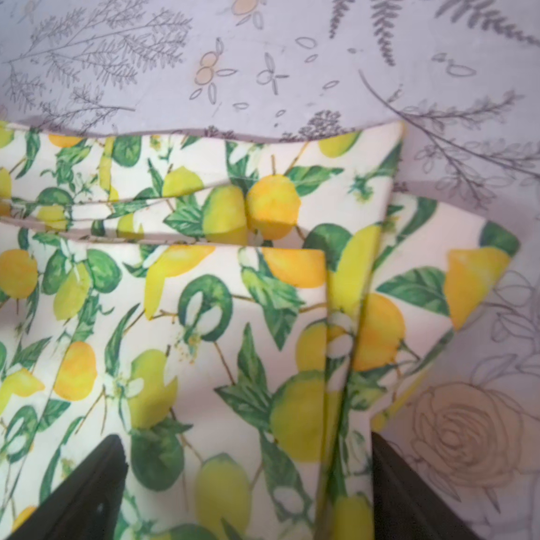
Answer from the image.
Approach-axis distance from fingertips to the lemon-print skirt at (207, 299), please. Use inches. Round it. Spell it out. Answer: one inch
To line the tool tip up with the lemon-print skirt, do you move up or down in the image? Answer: up
